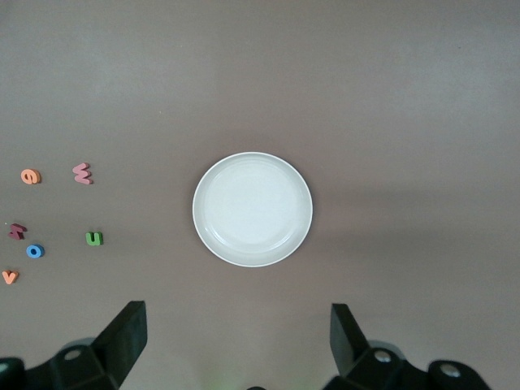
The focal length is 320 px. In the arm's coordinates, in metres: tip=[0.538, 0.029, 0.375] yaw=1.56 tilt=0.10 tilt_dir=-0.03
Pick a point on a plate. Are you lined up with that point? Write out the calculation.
Plate: at (252, 199)
Spot straight below the gripper: (253, 184)
Offset right in the picture ~ -0.003 m
Offset up in the picture ~ -0.025 m
Picture right, in the arm's axes = (cos(yaw), sin(yaw)) = (cos(1.56), sin(1.56)) = (0.011, 1.000)
Picture up, in the arm's axes = (-sin(yaw), cos(yaw)) = (-1.000, 0.011)
Move = offset right * picture right + offset up * picture up = -0.003 * (0.011, 1.000) + (-0.025) * (-1.000, 0.011) = (0.025, -0.003) m
New position = tip + move = (0.538, 0.029) + (0.025, -0.003) = (0.563, 0.026) m
Length of the move = sqrt(0.025**2 + (-0.003)**2) = 0.025 m
Lined up (within 0.02 m)? 0.025 >= 0.02, so no
